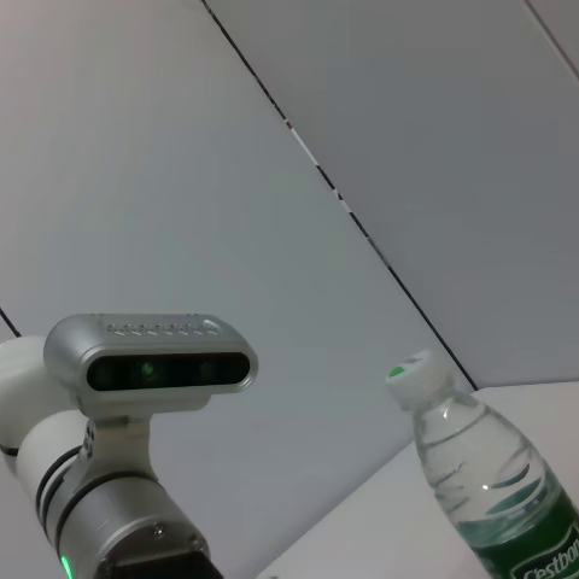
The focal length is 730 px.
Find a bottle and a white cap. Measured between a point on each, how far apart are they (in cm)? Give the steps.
Bottle: pixel (497, 489), depth ≈ 37.4 cm
White cap: pixel (425, 373), depth ≈ 38.0 cm
Offset in the image plane ≈ 6.7 cm
Depth offset = 38.0 − 37.4 = 0.6 cm
Distance = √(offset in the image plane² + depth offset²) = √(6.7² + 0.6²) = 6.7 cm
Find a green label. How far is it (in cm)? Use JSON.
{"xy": [559, 548], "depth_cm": 36.9}
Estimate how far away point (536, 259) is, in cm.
67.3
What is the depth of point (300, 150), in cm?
89.6
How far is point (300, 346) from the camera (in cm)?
86.7
